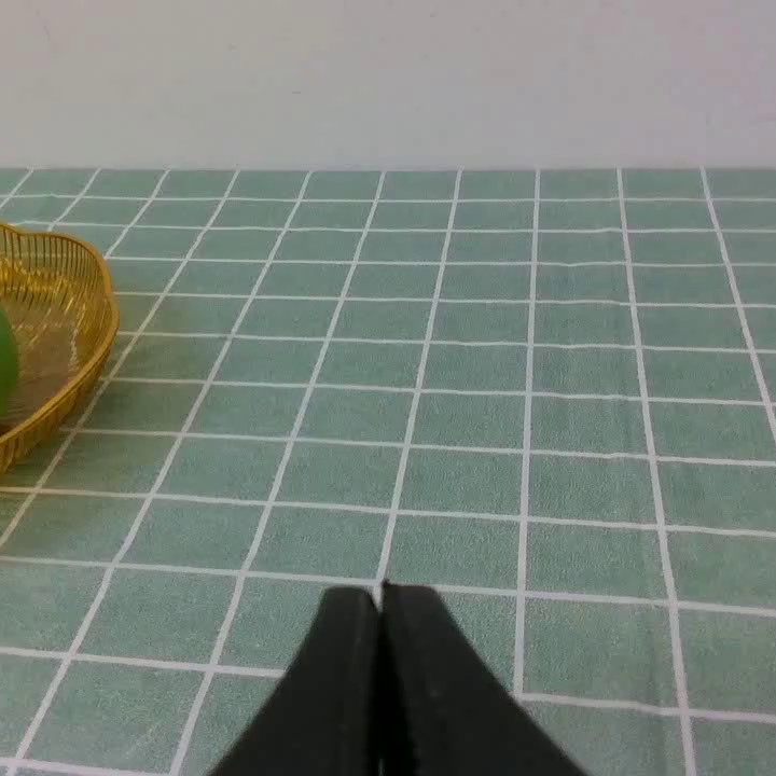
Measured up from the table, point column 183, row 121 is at 3 centimetres.
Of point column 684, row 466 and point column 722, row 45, point column 684, row 466 is lower.
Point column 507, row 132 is 2 centimetres above the table.
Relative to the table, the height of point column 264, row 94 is 5 centimetres.
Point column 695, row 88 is 5 centimetres above the table.
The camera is 24 centimetres above the table.
